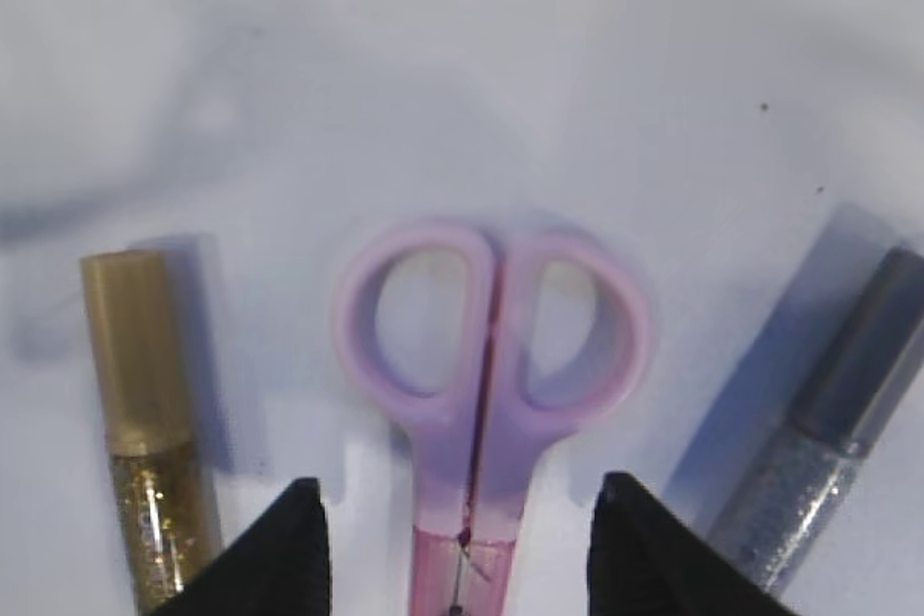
**Question:** If the gold glue tube at column 149, row 439 tows the silver glue tube at column 838, row 416 behind it, which way is the pair heading in the image, left or right?
Options: right | left
**Answer:** left

**Question:** To lose sight of the silver glue tube at column 838, row 416 as quickly as possible by panning, which way should the camera go, right or left?
Options: left | right
**Answer:** left

**Question:** If the closed pink scissors and the gold glue tube at column 149, row 439 traded places in a tray, with the closed pink scissors moving to where the gold glue tube at column 149, row 439 is, which way in the image would the closed pink scissors move, right or left?
Options: left | right
**Answer:** left

